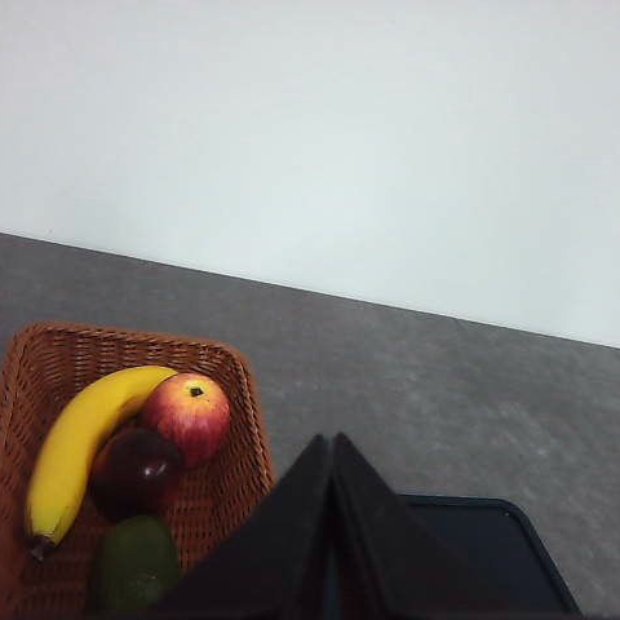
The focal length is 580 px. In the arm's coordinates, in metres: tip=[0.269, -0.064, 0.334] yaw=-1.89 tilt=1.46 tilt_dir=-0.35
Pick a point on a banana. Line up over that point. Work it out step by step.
Banana: pixel (76, 441)
Spot straight below the gripper: below the image
Error right in the image ≈ -0.113 m
Error up in the image ≈ 0.240 m
Image right, in the arm's axes = (cos(yaw), sin(yaw)) = (cos(-1.89), sin(-1.89)) = (-0.314, -0.949)
Image up, in the arm's axes = (-sin(yaw), cos(yaw)) = (0.949, -0.314)
Move = error right × image right + error up × image up = -0.113 × (-0.314, -0.949) + 0.240 × (0.949, -0.314) = (0.263, 0.032) m
Goal = tip + move = (0.269, -0.064) + (0.263, 0.032) = (0.532, -0.032) m
Distance to move = √(0.263² + 0.032²) = 0.265 m
Lined up to begin with (within 0.02 m)? 0.265 ≥ 0.02, so no
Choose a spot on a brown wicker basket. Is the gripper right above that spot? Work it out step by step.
Brown wicker basket: pixel (233, 426)
Spot straight below the gripper: below the image
Error right in the image ≈ -0.006 m
Error up in the image ≈ 0.309 m
Image right, in the arm's axes = (cos(yaw), sin(yaw)) = (cos(-1.89), sin(-1.89)) = (-0.314, -0.949)
Image up, in the arm's axes = (-sin(yaw), cos(yaw)) = (0.949, -0.314)
Move = error right × image right + error up × image up = -0.006 × (-0.314, -0.949) + 0.309 × (0.949, -0.314) = (0.295, -0.091) m
Goal = tip + move = (0.269, -0.064) + (0.295, -0.091) = (0.564, -0.155) m
Distance to move = √(0.295² + (-0.091)²) = 0.309 m
Lined up (within 0.02 m)? 0.309 ≥ 0.02, so no
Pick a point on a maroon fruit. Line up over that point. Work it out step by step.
Maroon fruit: pixel (134, 470)
Spot straight below the gripper: below the image
Error right in the image ≈ -0.065 m
Error up in the image ≈ 0.216 m
Image right, in the arm's axes = (cos(yaw), sin(yaw)) = (cos(-1.89), sin(-1.89)) = (-0.314, -0.949)
Image up, in the arm's axes = (-sin(yaw), cos(yaw)) = (0.949, -0.314)
Move = error right × image right + error up × image up = -0.065 × (-0.314, -0.949) + 0.216 × (0.949, -0.314) = (0.225, -0.006) m
Goal = tip + move = (0.269, -0.064) + (0.225, -0.006) = (0.494, -0.070) m
Distance to move = √(0.225² + (-0.006)²) = 0.225 m
Lined up to begin with (within 0.02 m)? 0.225 ≥ 0.02, so no
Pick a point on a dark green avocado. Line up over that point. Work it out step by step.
Dark green avocado: pixel (134, 563)
Spot straight below the gripper: below the image
Error right in the image ≈ -0.044 m
Error up in the image ≈ 0.148 m
Image right, in the arm's axes = (cos(yaw), sin(yaw)) = (cos(-1.89), sin(-1.89)) = (-0.314, -0.949)
Image up, in the arm's axes = (-sin(yaw), cos(yaw)) = (0.949, -0.314)
Move = error right × image right + error up × image up = -0.044 × (-0.314, -0.949) + 0.148 × (0.949, -0.314) = (0.154, -0.005) m
Goal = tip + move = (0.269, -0.064) + (0.154, -0.005) = (0.423, -0.069) m
Distance to move = √(0.154² + (-0.005)²) = 0.154 m
Lined up to begin with (within 0.02 m)? 0.154 ≥ 0.02, so no
